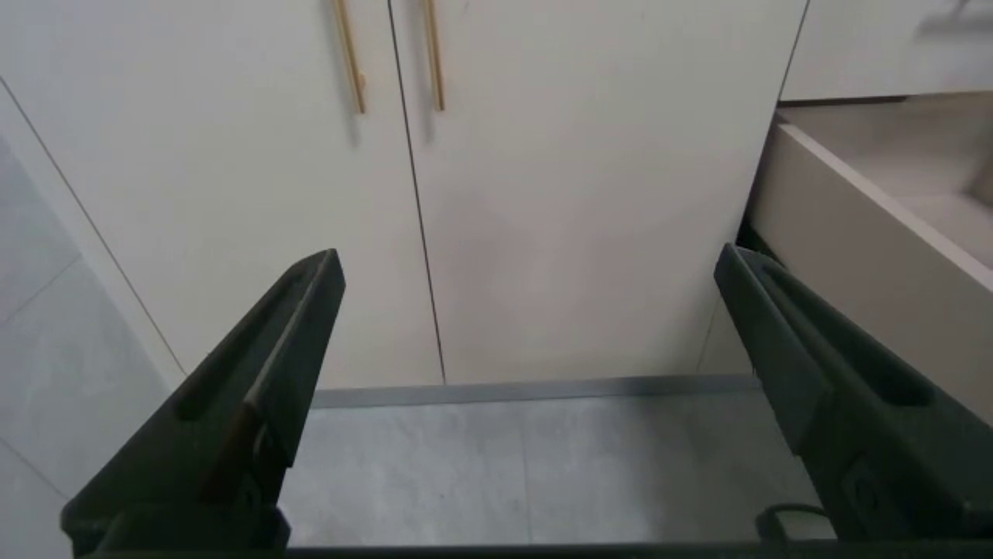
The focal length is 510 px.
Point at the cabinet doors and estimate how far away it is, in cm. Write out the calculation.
Pixel: (542, 185)
Edge pixels: (419, 191), (747, 191)
Size in pixels = 747 - 419 = 328 px
Real size ~ 40.4 cm
Distance = focal length * real size / size in pixels = 510 * 40.4 / 328 = 62.8 cm
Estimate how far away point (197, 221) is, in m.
0.63
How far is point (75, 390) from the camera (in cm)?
64.8
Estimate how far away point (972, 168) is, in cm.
68.4
